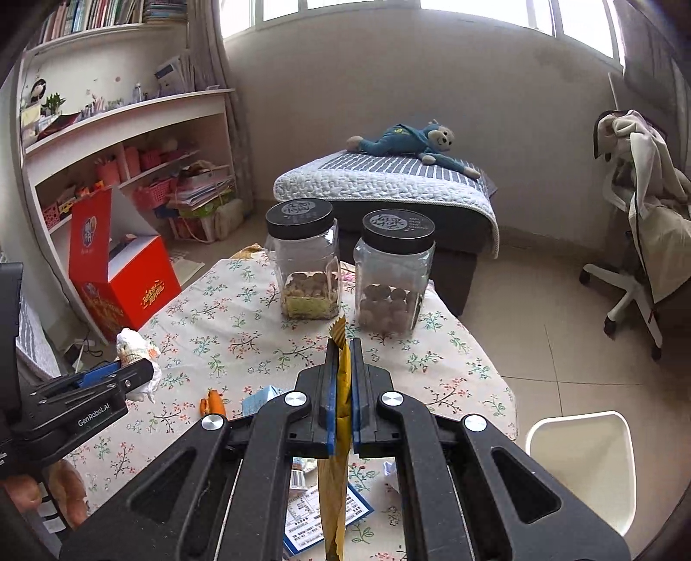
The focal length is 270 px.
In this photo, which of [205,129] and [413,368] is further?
[205,129]

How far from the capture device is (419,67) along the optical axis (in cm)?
78.5

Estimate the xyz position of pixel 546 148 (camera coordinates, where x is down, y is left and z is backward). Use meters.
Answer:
(-0.569, -0.855, -0.782)

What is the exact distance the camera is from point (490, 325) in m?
0.716

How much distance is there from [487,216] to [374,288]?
0.340 m

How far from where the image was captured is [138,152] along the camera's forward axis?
849 millimetres

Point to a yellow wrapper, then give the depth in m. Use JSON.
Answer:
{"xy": [341, 376], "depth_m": 0.095}

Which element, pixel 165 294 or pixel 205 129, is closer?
pixel 165 294

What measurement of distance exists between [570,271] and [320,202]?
3.992 ft

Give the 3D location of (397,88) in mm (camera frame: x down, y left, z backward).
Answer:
(-797, -215, -872)

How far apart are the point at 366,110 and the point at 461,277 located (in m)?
0.826

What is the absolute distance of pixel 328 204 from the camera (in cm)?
35.4

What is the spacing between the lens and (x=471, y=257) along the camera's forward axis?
0.583 m

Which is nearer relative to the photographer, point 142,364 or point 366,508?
point 142,364

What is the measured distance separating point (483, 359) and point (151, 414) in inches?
18.97

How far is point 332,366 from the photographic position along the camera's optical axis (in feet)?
0.321

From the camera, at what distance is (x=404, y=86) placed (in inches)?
33.84

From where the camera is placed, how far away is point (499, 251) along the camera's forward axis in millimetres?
1050
